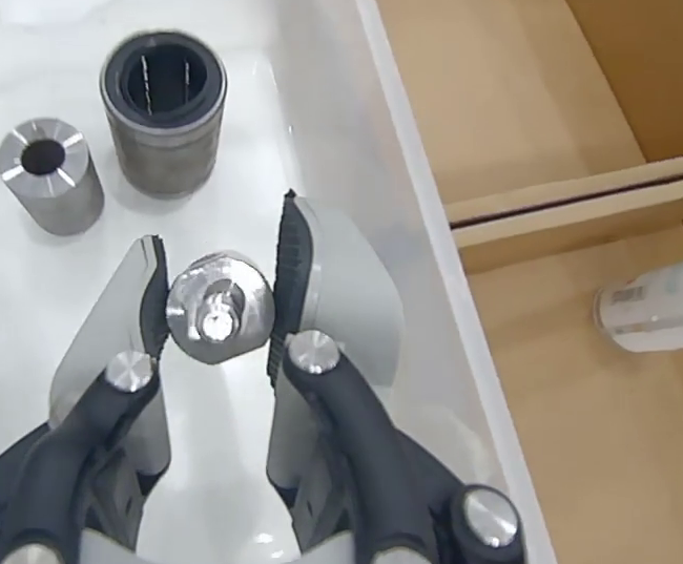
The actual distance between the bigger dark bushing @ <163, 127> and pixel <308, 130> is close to 99 mm.
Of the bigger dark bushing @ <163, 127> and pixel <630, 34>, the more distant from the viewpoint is pixel <630, 34>.
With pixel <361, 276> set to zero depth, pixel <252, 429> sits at 136 mm.
